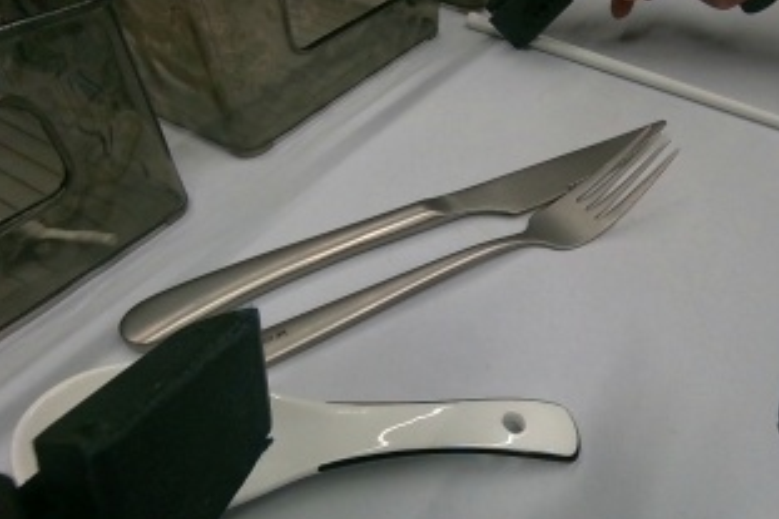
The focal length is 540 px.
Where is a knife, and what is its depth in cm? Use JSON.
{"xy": [529, 186], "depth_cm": 22.0}
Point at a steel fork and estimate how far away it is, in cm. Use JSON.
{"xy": [567, 224], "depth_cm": 20.9}
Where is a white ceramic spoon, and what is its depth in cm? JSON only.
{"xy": [329, 435], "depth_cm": 15.0}
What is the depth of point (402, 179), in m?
0.224
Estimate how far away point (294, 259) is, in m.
0.187
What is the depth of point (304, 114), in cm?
24.1
